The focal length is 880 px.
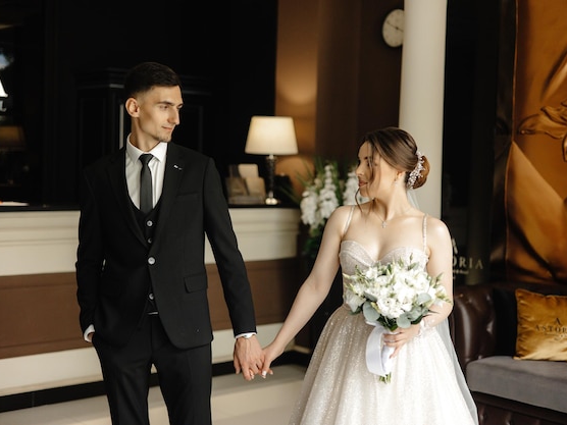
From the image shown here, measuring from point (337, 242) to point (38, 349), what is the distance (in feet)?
9.93

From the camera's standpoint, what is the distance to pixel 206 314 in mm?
3310

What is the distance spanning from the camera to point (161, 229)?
3.18m

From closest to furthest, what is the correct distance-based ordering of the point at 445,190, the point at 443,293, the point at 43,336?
the point at 443,293
the point at 43,336
the point at 445,190

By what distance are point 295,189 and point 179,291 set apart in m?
4.63

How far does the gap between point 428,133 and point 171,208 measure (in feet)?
10.9

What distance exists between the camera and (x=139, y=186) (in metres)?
3.26

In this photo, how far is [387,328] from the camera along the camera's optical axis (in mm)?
3013

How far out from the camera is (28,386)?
5.70 metres

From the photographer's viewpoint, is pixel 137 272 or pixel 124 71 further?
pixel 124 71

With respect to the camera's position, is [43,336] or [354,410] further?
[43,336]

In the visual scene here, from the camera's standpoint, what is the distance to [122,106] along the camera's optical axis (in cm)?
881

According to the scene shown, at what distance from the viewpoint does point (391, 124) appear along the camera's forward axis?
24.9 feet

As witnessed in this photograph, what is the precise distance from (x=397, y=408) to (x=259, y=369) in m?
0.56

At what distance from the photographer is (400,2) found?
746 cm

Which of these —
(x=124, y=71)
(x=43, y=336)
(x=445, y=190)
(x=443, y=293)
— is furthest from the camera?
(x=124, y=71)

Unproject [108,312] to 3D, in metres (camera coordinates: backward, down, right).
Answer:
(-3.21, 0.36, -0.64)

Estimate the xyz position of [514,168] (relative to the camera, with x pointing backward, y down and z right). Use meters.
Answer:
(-6.38, -0.32, 1.67)

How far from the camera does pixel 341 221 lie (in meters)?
3.43

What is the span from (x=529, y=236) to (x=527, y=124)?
2.63ft

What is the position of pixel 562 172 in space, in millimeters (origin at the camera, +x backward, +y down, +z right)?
(-6053, -272, 1910)

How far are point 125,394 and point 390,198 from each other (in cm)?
122
